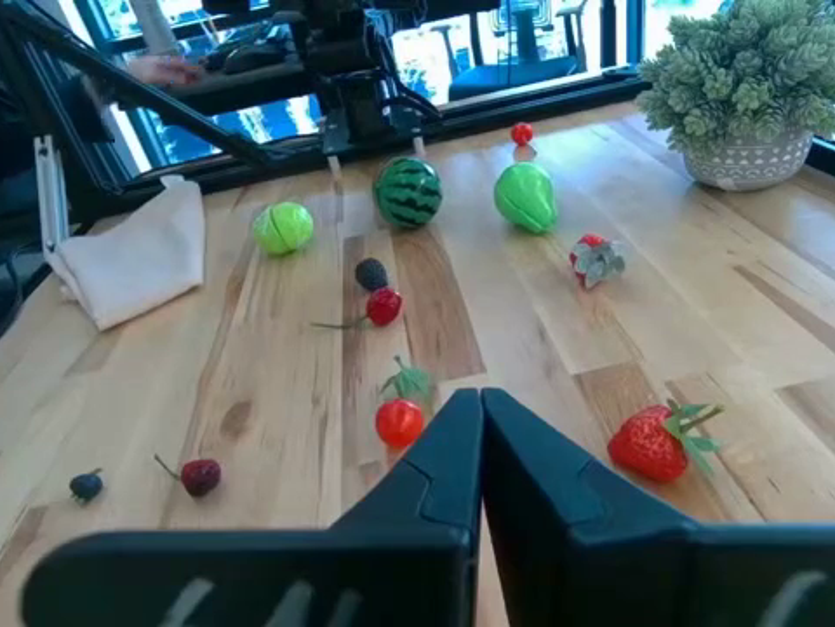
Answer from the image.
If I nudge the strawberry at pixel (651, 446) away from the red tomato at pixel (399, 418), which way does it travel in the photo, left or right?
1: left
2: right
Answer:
2
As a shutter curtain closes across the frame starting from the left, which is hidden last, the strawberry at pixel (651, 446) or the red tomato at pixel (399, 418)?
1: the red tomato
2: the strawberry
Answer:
2
